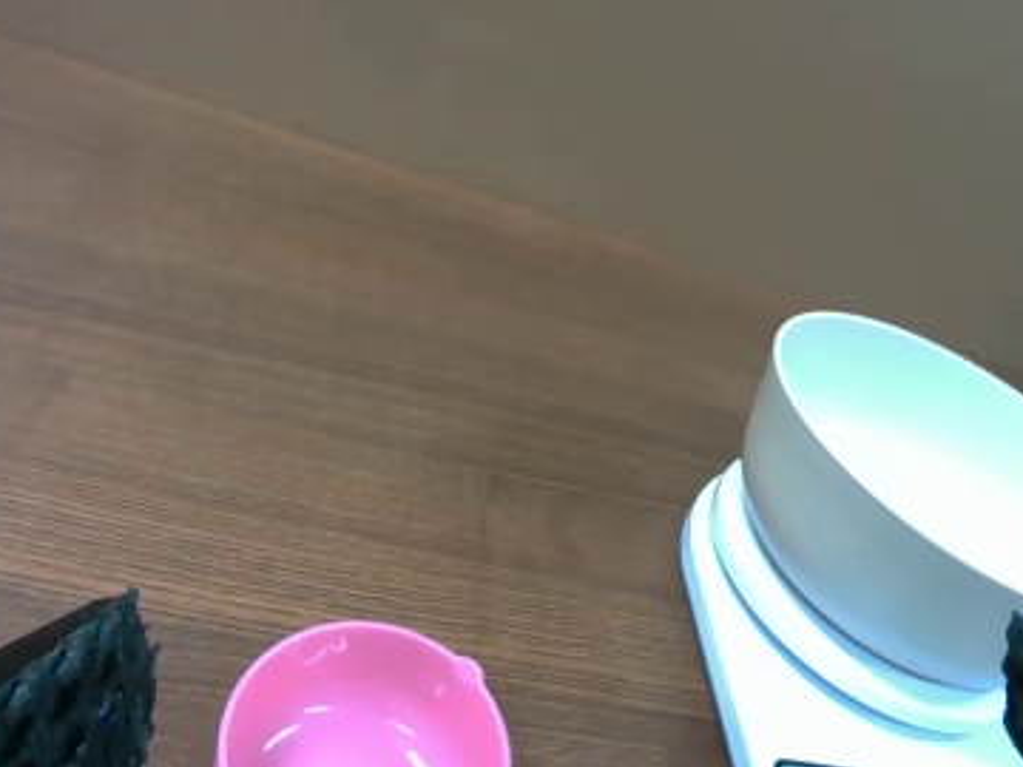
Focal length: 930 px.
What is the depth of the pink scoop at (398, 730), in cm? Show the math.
Actual size ≈ 7.2 cm
Edges: (220, 730), (504, 730)
Size in pixels = 504 - 220 = 284 px
Depth = focal length × actual size / size in pixels = 930 × 7.2 / 284 = 23.6 cm
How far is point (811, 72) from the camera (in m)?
0.603
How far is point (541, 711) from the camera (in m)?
0.298
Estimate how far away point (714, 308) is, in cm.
61.4
